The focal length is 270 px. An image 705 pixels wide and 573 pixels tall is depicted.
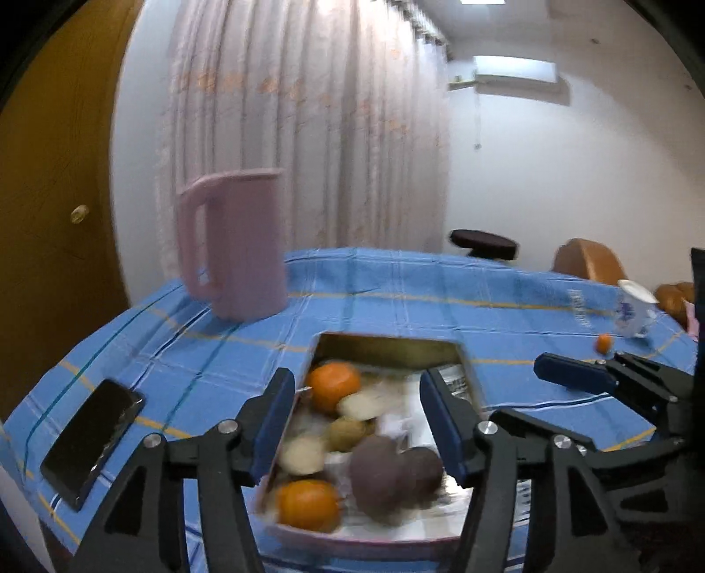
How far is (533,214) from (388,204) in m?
1.528

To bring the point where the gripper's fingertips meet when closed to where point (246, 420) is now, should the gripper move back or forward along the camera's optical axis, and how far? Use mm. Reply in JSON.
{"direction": "back", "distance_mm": 50}

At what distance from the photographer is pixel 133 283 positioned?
0.727 meters

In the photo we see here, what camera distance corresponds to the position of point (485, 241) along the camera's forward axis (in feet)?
6.451

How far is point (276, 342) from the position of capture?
0.329 m

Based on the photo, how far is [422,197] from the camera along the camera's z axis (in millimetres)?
2127

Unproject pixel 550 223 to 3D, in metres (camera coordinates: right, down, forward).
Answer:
(1.862, -0.768, 2.009)

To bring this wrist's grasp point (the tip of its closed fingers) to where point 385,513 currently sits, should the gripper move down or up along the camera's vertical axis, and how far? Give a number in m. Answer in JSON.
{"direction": "down", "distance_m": 0.085}

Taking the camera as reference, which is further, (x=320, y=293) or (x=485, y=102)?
(x=485, y=102)

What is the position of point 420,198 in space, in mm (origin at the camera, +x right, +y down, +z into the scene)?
(552, -883, 2112)

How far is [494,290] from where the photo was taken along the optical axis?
443 millimetres

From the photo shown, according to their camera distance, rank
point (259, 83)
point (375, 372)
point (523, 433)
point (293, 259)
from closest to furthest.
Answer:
1. point (523, 433)
2. point (375, 372)
3. point (293, 259)
4. point (259, 83)

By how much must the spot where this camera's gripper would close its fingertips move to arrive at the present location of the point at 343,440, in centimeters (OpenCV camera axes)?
(-0.8, 6.0, 4.1)

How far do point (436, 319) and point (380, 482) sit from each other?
0.995 ft

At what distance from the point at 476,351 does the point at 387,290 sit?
18.8 centimetres

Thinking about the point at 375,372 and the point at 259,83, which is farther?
the point at 259,83

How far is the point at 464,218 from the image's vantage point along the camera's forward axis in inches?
97.99

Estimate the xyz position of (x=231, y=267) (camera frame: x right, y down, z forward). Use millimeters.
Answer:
(-168, -50, 341)

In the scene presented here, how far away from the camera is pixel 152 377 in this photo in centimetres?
23.5

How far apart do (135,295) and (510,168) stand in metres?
2.914

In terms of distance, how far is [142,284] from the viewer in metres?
0.742

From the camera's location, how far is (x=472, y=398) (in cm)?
20.9

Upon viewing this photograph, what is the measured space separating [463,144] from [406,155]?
94.3 cm

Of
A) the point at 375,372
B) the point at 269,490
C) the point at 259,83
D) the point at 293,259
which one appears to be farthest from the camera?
the point at 259,83

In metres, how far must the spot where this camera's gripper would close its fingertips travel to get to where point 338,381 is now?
0.098

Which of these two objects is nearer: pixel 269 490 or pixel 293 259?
pixel 269 490

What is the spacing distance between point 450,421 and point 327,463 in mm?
109
